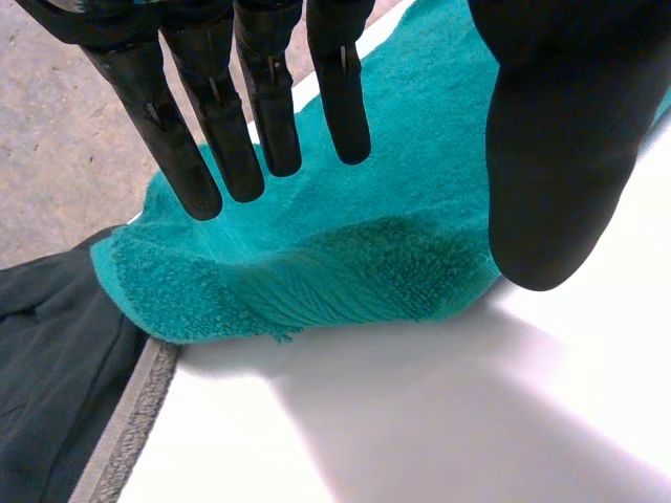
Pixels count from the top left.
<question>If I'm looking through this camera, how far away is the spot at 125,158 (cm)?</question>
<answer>~61.6 cm</answer>
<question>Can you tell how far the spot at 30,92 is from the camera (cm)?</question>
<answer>~54.2 cm</answer>
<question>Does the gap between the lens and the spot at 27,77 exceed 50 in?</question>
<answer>no</answer>
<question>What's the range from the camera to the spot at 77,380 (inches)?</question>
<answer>~8.2 in</answer>
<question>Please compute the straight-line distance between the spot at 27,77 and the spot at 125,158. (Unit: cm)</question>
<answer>~14.8 cm</answer>
